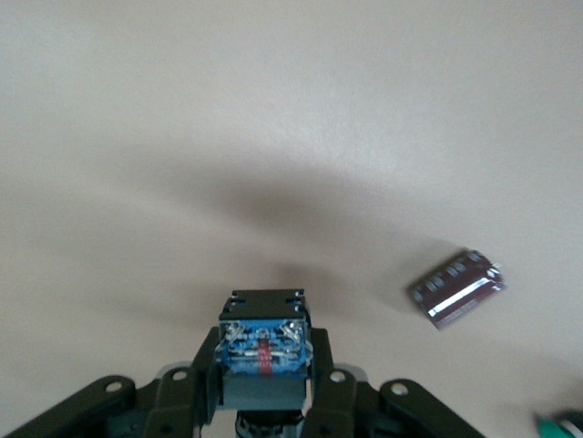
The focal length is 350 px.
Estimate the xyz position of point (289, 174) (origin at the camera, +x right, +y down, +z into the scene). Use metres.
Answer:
(-0.003, -0.031, 0.236)

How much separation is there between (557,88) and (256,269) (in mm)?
228

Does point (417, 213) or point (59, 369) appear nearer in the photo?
point (417, 213)

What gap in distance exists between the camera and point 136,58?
0.228 metres

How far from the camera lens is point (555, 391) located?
25.5 centimetres

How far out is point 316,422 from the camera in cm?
8.9

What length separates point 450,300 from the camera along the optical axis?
0.221 metres

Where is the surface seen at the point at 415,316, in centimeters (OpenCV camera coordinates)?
(8.7, 6.8, 24.9)

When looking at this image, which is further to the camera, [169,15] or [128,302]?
[128,302]

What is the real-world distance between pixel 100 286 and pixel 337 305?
172 millimetres

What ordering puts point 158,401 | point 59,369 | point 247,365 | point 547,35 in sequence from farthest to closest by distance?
1. point 59,369
2. point 547,35
3. point 247,365
4. point 158,401

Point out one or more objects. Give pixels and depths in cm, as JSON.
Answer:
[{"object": "small dark-red block", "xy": [455, 286], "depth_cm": 22.2}]

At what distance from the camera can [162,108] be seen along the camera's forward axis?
0.762ft

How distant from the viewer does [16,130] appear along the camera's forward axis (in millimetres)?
238

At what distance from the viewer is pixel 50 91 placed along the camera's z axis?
0.766ft

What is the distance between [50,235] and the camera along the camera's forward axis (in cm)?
24.9

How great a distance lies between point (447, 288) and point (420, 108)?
0.117 m

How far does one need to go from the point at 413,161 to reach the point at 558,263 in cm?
12.4
